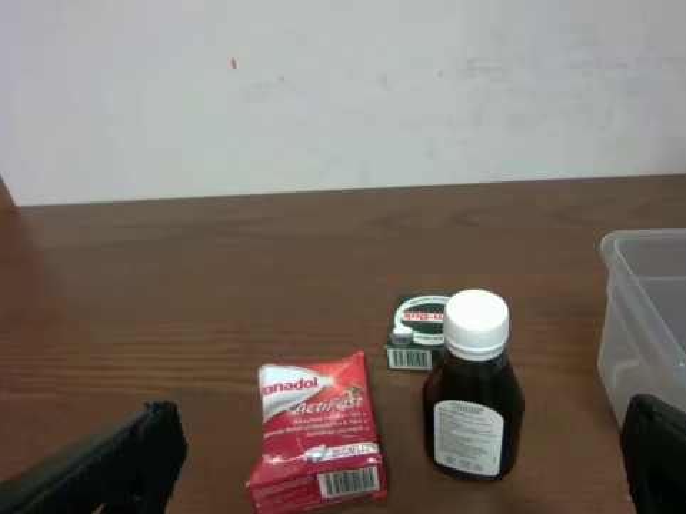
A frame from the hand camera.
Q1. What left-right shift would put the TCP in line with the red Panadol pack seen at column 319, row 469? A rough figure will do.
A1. Left: 4 centimetres

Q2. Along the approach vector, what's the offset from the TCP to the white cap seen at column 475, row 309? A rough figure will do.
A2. ~11 centimetres

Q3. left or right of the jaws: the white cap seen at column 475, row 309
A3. Right

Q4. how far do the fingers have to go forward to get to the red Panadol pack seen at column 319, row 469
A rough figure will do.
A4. ~9 centimetres

